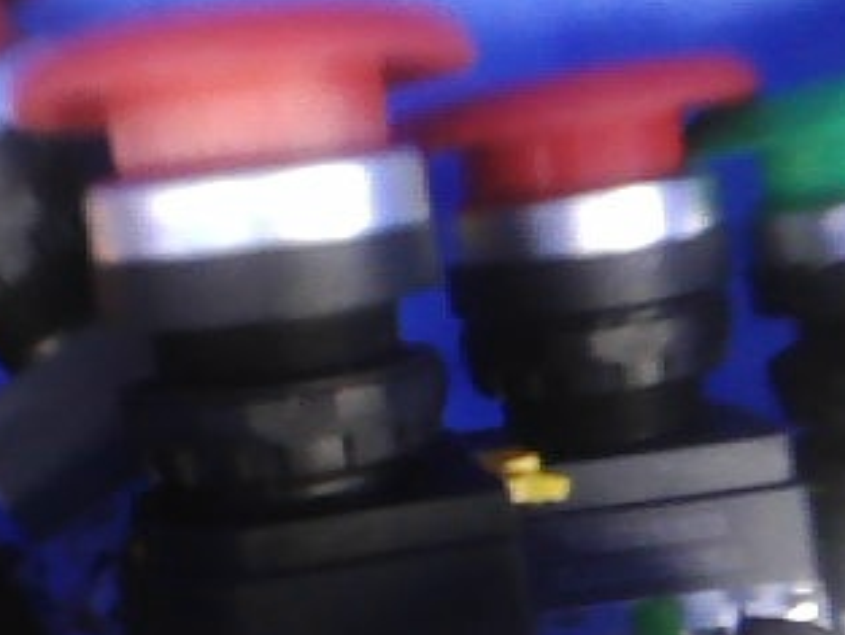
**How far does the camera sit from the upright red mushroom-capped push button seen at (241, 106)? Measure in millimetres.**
That's 100 mm.

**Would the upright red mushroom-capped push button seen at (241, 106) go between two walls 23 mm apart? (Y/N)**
Y

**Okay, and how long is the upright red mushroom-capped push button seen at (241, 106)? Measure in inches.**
I make the upright red mushroom-capped push button seen at (241, 106) about 1.4 in.

